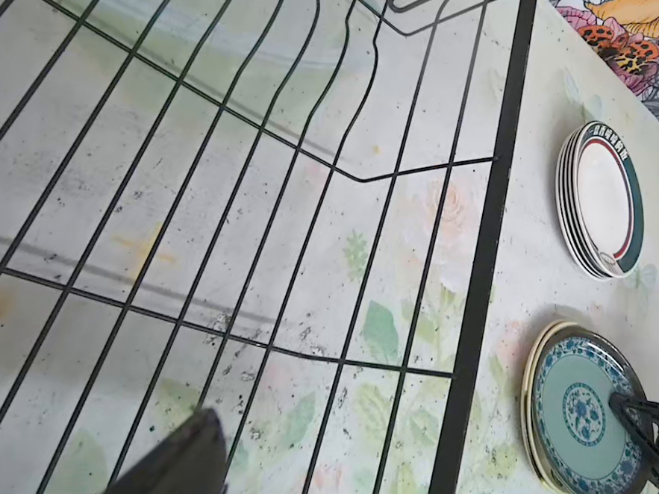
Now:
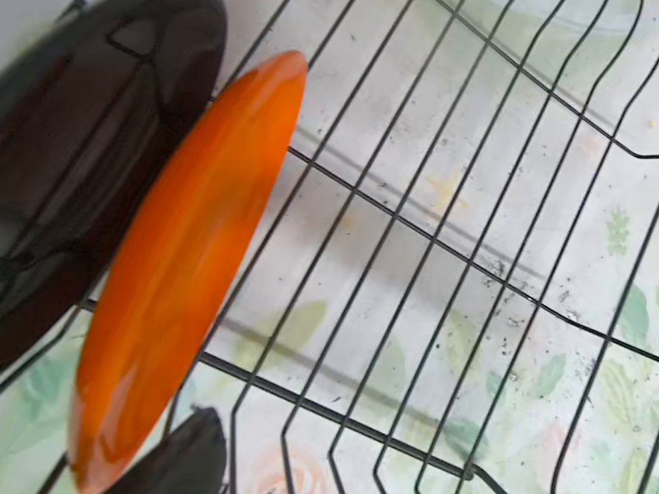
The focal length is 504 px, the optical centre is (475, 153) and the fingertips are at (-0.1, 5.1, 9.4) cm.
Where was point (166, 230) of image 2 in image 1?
out of view
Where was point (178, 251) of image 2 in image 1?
out of view
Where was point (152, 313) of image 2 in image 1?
out of view
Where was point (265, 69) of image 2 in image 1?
out of view
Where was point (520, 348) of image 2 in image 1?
[253, 402]
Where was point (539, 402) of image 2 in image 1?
[290, 452]
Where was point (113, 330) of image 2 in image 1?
out of view
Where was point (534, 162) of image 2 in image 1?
[255, 201]
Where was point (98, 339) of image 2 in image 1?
out of view
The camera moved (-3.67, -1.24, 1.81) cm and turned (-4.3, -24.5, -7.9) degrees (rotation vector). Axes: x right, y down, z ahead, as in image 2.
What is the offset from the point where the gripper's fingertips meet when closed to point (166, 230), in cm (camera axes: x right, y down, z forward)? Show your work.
Match in image 1: out of view, so can't triangulate
Depth by eye ≈ 14.7 cm
Right of the camera = (x - centre x) * depth / focal length = (166 - 475) * 14.7 / 504 = -9.0 cm
Down from the camera = (y - centre y) * depth / focal length = (230 - 153) * 14.7 / 504 = 2.2 cm
Offset = (right, down, depth) - fingertips = (-9.0, 2.2, 14.7) - (-0.1, 5.1, 9.4) = (-8.9, -2.9, 5.3) cm
Would closing now pinch that exact spot? no
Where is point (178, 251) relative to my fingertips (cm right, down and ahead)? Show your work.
Match in image 1: out of view, so can't triangulate
Depth by eye ≈ 15.5 cm
Right of the camera ≈ -9.1 cm
Down from the camera ≈ 2.8 cm
Offset = (right, down, depth) - fingertips = (-9.1, 2.8, 15.5) - (-0.1, 5.1, 9.4) = (-9.0, -2.3, 6.1) cm
Would closing now pinch that exact spot? no
